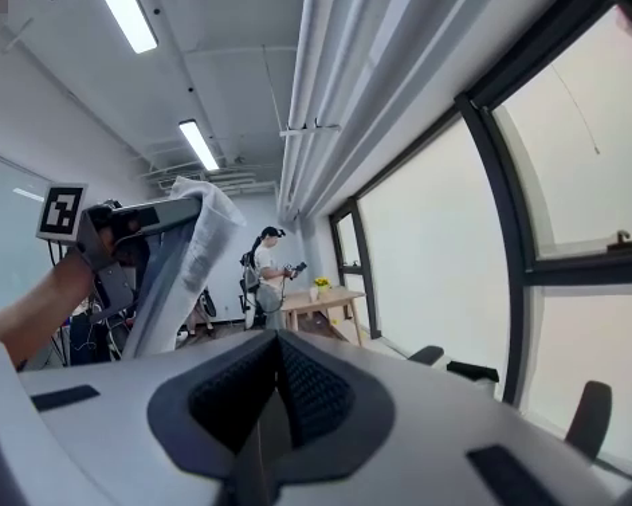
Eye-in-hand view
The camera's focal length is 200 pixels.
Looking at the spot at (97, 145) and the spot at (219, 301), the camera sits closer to the spot at (97, 145).
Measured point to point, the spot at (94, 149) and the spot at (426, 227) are 409 cm apart.
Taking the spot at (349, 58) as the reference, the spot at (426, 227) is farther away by 70 cm.
